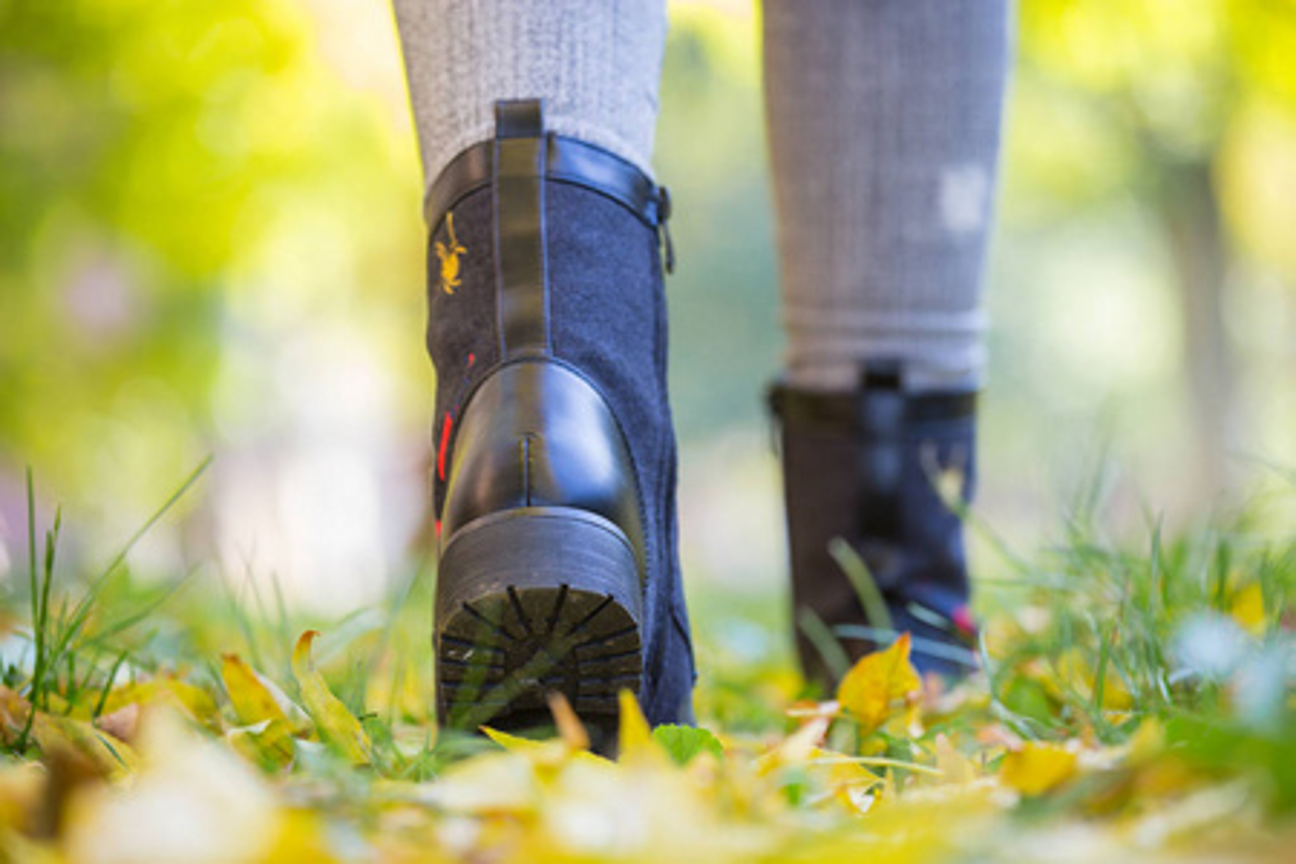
### What distance is the black leather boot at x=551, y=436 from the camera at? Use centimeters.
59.8 cm, roughly.

### How far is the zipper pull from where the picture was taken? Use centimeters.
70.4 cm or so.

### The length of the zipper pull is what? Use centimeters.
About 3.2 cm.

